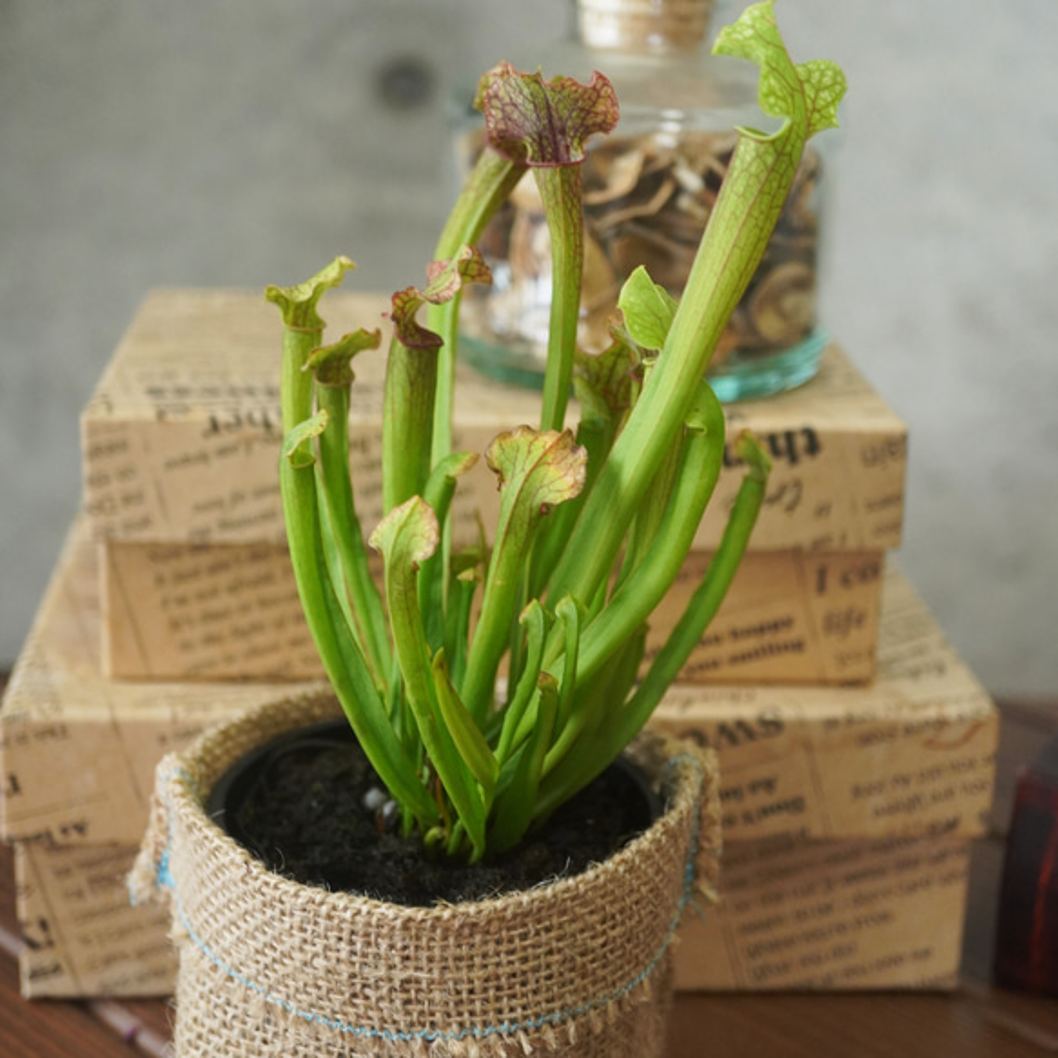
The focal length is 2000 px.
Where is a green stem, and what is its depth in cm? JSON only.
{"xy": [681, 354], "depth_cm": 35.7}
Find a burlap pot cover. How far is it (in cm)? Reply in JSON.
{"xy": [409, 951], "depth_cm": 36.3}
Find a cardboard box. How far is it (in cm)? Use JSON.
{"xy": [227, 494], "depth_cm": 50.0}
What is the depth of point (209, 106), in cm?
67.2
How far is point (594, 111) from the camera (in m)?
0.37
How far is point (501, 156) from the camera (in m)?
0.39
